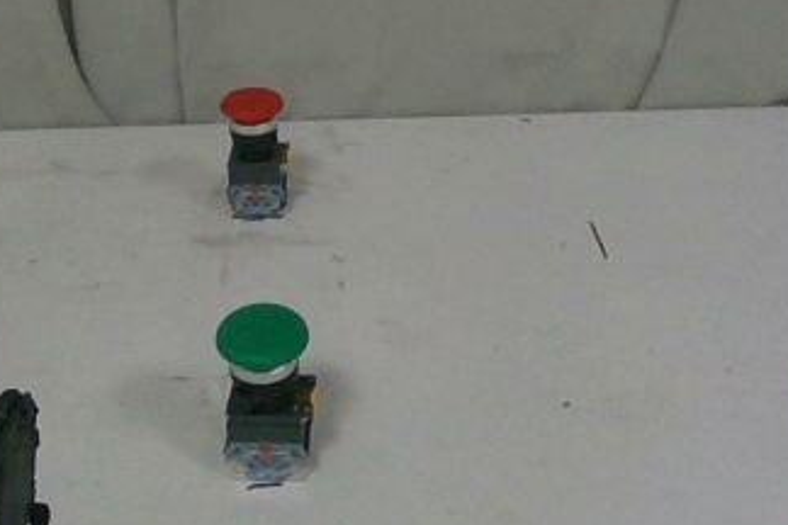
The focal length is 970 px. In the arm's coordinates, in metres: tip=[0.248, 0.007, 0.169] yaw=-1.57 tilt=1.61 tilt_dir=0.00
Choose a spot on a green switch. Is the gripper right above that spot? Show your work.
Green switch: pixel (261, 392)
Where the gripper would land: below the picture
Offset right in the picture ≈ -0.037 m
Offset up in the picture ≈ 0.233 m
Picture right, in the arm's axes = (cos(yaw), sin(yaw)) = (cos(-1.57), sin(-1.57)) = (0.001, -1.000)
Picture up, in the arm's axes = (-sin(yaw), cos(yaw)) = (1.000, 0.001)
Move = offset right × picture right + offset up × picture up = -0.037 × (0.001, -1.000) + 0.233 × (1.000, 0.001) = (0.233, 0.037) m
New position = tip + move = (0.248, 0.007) + (0.233, 0.037) = (0.481, 0.044) m
Length of the move = √(0.233² + 0.037²) = 0.236 m
Lined up (within 0.02 m)? 0.236 ≥ 0.02, so no
